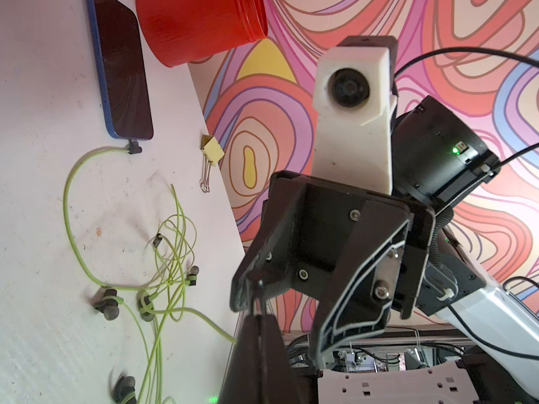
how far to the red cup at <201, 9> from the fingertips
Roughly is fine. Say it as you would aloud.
Fourteen inches

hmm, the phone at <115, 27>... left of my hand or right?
Left

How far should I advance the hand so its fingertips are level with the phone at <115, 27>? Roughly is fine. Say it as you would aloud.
Eleven inches

